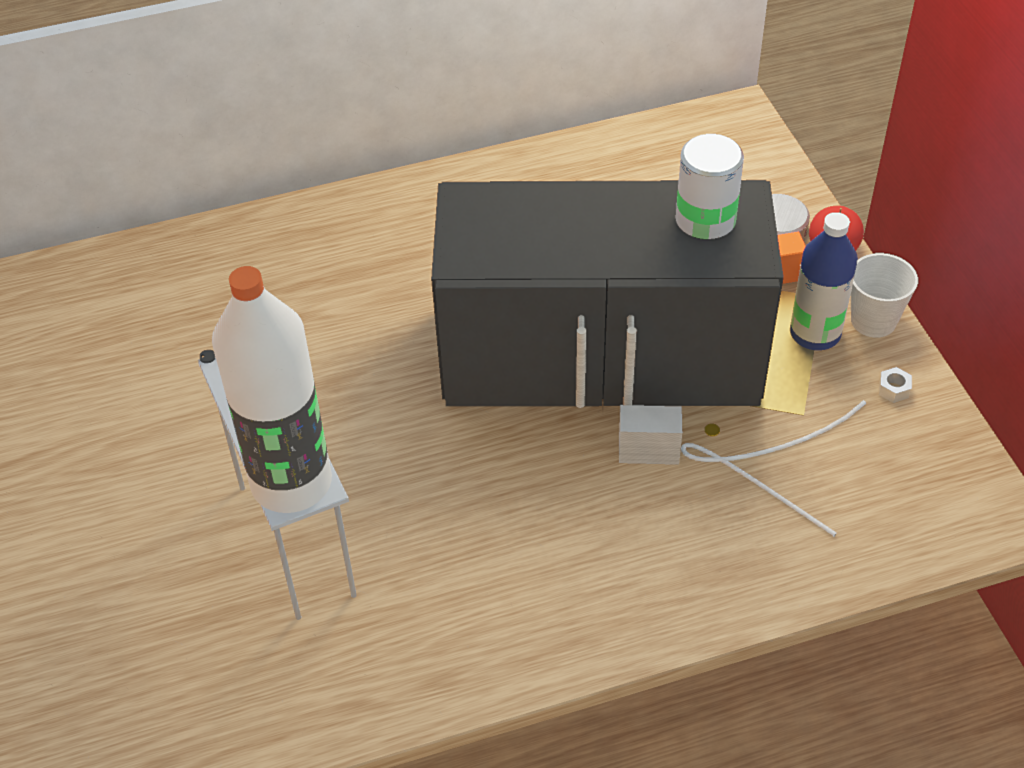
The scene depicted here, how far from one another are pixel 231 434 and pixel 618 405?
538 mm

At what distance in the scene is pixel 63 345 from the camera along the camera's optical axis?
2054mm

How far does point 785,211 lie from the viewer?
7.021 feet

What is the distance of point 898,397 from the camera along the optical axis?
76.74 inches

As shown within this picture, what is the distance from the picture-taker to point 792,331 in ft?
6.64

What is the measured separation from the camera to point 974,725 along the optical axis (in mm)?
2507

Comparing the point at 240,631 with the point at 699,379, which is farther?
the point at 699,379

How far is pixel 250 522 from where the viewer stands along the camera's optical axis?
185.7 cm

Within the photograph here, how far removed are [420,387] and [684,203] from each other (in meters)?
0.44

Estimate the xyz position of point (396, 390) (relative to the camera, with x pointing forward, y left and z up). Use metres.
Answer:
(1.988, 0.153, -0.009)

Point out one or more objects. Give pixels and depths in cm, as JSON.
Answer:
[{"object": "nut", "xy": [897, 379], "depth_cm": 196.9}, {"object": "can", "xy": [709, 186], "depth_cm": 176.3}]

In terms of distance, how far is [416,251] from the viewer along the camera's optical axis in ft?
7.07

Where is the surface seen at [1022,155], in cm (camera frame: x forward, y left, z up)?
(217.7, -73.9, 33.1)

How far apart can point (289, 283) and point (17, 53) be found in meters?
0.47

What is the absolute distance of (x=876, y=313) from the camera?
198.2 centimetres

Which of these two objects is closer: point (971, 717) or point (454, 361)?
point (454, 361)

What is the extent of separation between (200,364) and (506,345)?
379 millimetres
